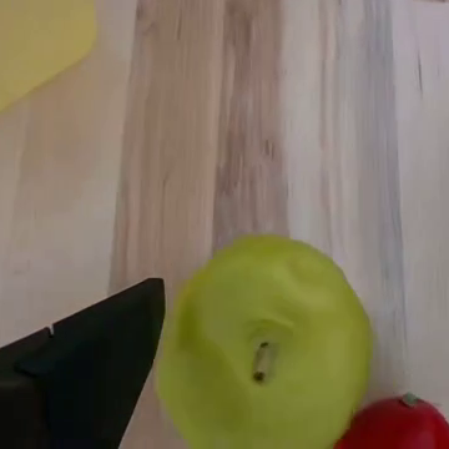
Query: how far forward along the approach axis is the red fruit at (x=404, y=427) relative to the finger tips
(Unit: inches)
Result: 0.4 in
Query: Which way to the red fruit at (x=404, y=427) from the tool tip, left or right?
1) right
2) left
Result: 1)
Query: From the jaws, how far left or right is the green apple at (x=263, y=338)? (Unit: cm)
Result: Left: 1.3 cm
